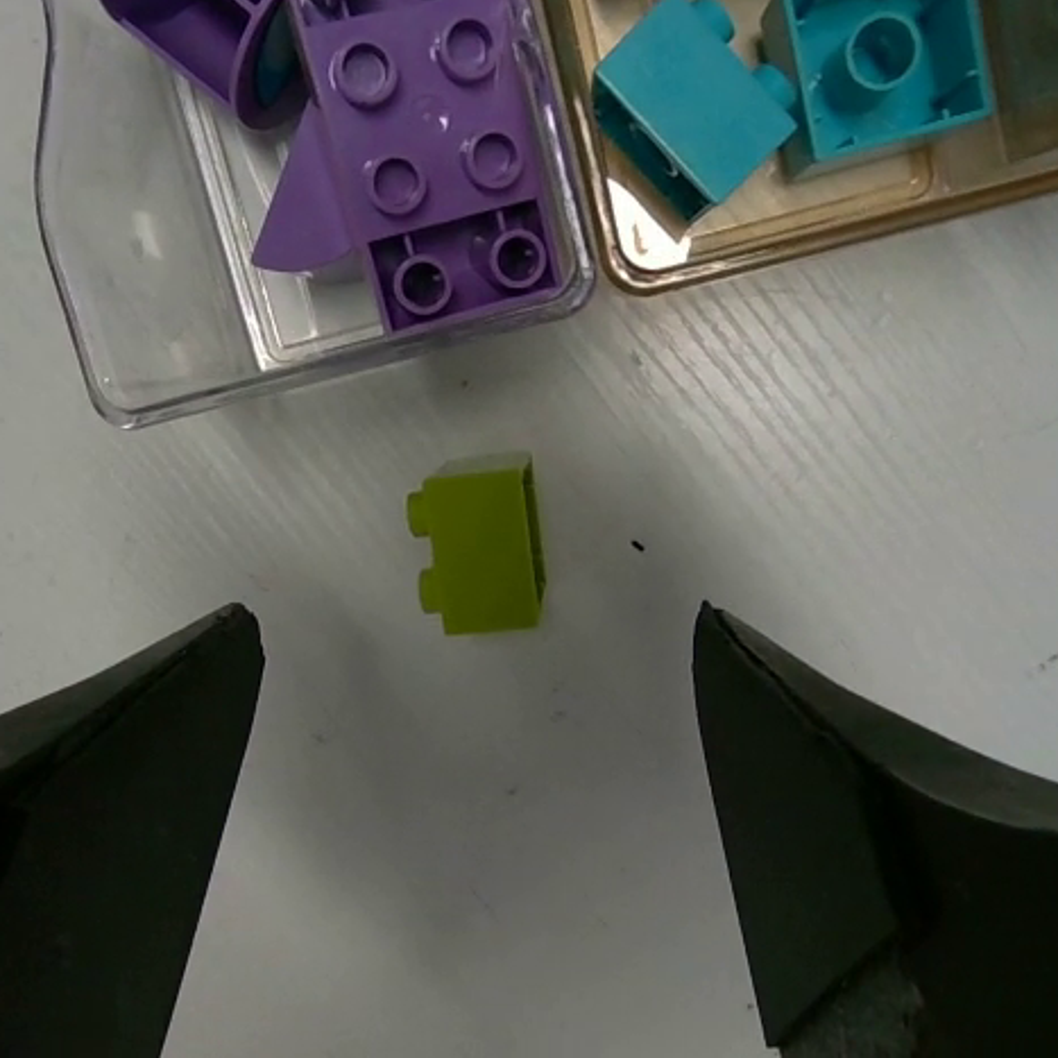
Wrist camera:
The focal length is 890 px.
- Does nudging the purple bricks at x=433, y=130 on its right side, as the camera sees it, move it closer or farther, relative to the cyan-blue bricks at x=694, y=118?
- farther
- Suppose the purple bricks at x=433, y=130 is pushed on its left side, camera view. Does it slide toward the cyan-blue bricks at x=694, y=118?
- yes
